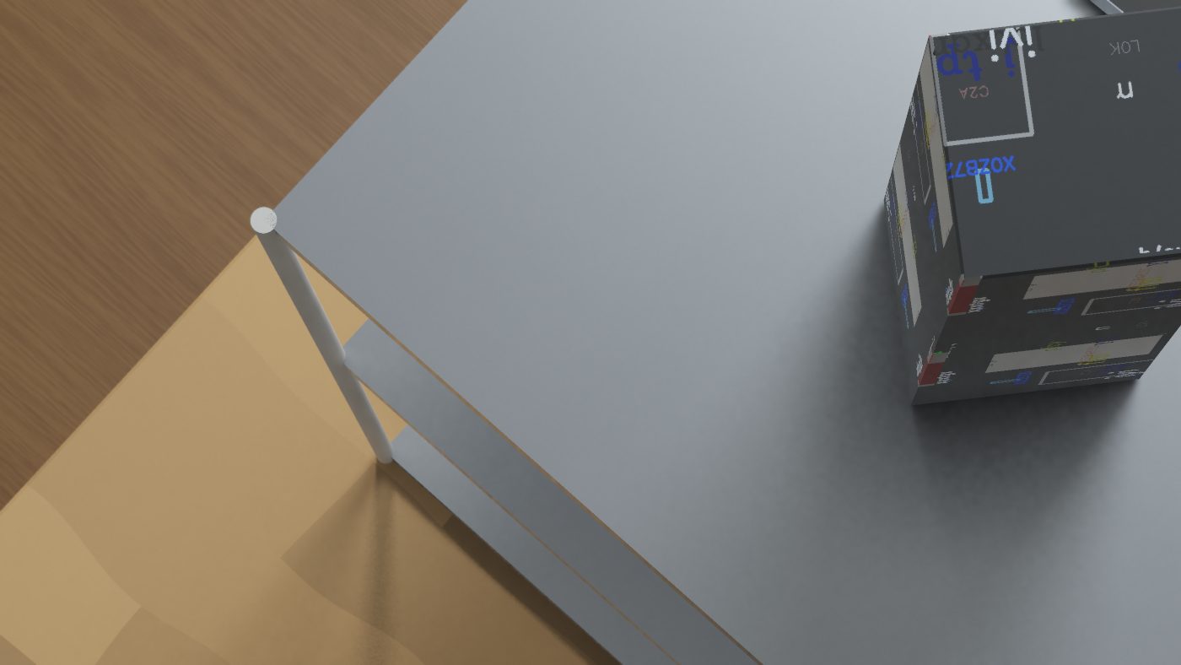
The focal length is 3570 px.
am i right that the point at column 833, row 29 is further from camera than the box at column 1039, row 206 Yes
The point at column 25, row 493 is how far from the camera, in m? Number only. 1.61
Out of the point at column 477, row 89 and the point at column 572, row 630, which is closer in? point at column 477, row 89
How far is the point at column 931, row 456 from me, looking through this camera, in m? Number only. 1.10
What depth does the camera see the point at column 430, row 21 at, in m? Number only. 2.49
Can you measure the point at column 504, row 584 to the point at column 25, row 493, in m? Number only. 0.22
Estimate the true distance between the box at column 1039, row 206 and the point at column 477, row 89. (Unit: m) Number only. 0.26
